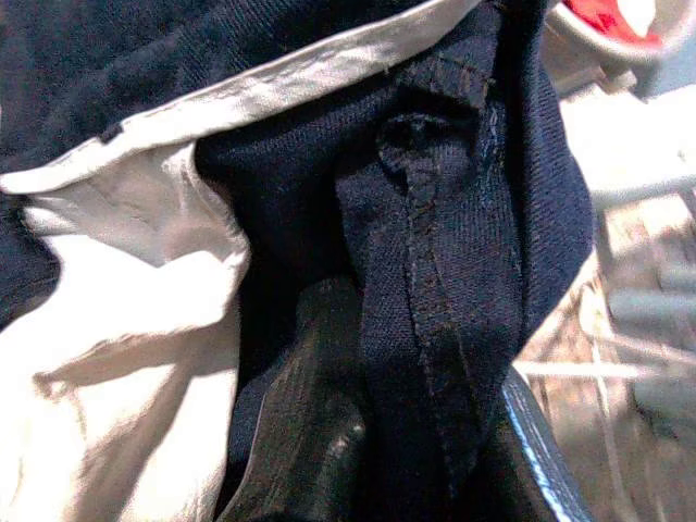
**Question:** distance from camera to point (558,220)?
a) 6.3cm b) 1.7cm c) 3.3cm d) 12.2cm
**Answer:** a) 6.3cm

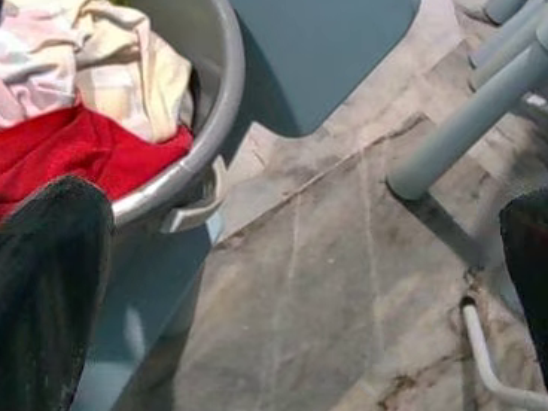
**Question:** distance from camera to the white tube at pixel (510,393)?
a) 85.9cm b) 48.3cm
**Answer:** a) 85.9cm

